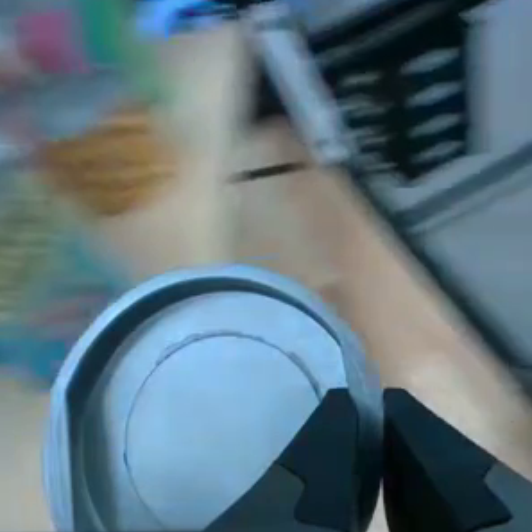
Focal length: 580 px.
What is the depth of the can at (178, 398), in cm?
11.0
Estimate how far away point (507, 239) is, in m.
1.44
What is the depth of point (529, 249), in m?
1.41
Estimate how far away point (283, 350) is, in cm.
11.2
